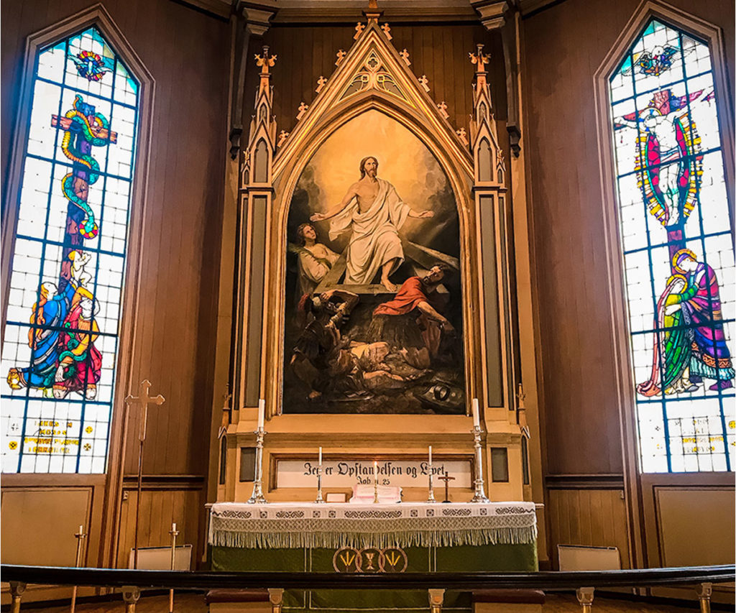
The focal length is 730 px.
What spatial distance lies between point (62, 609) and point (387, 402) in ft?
11.7

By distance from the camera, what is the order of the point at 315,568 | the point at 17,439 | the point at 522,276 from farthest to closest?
the point at 522,276, the point at 17,439, the point at 315,568

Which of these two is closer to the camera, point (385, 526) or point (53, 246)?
point (385, 526)

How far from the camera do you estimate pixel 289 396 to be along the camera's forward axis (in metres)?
7.51

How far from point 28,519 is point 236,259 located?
338 centimetres

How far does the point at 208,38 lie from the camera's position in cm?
902

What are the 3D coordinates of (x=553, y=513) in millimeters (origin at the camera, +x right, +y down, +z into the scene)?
(1946, 2177, 7707)

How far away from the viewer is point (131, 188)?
8180mm

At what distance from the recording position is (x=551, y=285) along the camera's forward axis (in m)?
8.27

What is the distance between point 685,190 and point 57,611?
732 centimetres

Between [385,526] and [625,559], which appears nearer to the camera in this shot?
[385,526]

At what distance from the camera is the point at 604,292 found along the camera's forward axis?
25.8 ft

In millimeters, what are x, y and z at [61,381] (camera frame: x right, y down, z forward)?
(-3044, 742, 7277)

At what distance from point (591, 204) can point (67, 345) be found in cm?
580

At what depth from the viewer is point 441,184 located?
26.9ft

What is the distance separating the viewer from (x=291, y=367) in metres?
7.59

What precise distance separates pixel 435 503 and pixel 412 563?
19.6 inches

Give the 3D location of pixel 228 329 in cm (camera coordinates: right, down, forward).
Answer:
(-156, 26, 816)

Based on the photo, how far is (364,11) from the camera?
28.3 ft

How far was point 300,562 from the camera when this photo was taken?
565 cm

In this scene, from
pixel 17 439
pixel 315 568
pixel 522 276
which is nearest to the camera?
pixel 315 568

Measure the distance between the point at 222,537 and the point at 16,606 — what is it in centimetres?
361

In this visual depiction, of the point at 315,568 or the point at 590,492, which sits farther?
the point at 590,492
